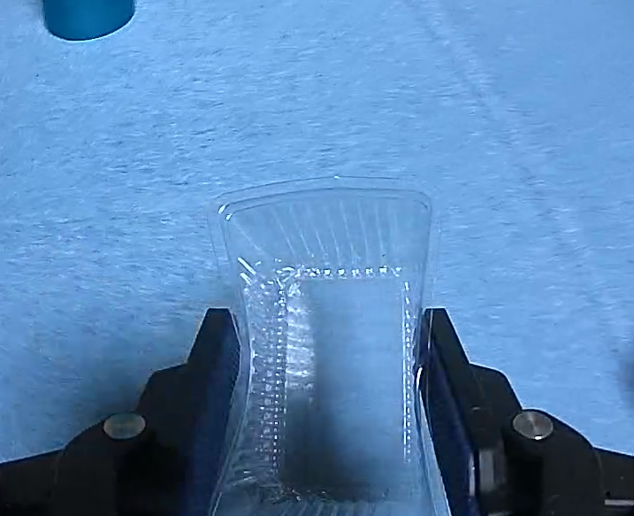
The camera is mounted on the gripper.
Query: Does pixel [603, 85] appear deeper in the image than pixel [129, 107]? (yes/no)
Result: yes
Query: Find how much deeper pixel [201, 46] is than pixel [35, 473] in this image. A rough figure will do.
Result: 9 inches
Query: Distance, the blue-covered table at [233, 107] to pixel [88, 456]? A rough figure will do.
Result: 9 inches
Query: Which would the camera see as farther away: pixel [88, 456] or pixel [137, 120]?
Result: pixel [137, 120]
Query: Report the depth value at the blue-covered table at [233, 107]. A rough figure will do.
Result: 11 inches
Query: What's the depth of pixel [316, 114] in this frame? A rough figure will do.
Result: 11 inches
